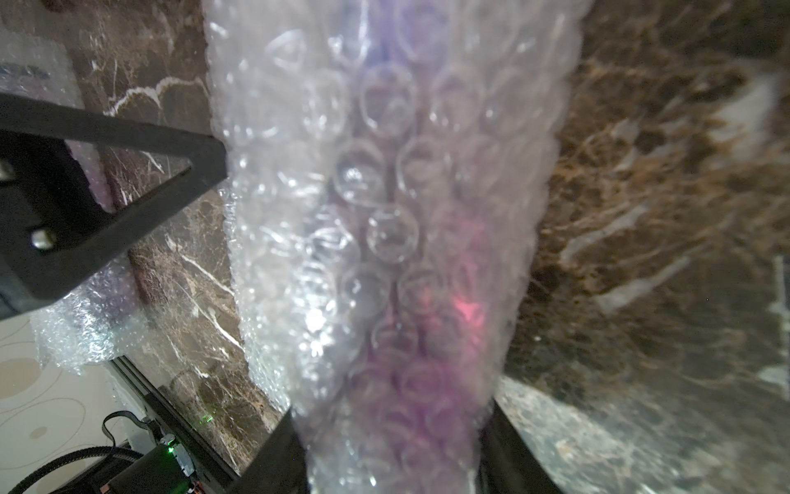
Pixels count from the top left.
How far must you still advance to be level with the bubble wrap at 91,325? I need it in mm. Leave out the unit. 132
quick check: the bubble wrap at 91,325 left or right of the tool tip left
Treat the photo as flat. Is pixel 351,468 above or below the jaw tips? below
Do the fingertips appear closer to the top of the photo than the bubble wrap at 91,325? no
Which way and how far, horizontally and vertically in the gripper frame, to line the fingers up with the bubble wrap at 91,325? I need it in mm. 279 left, then 86 down
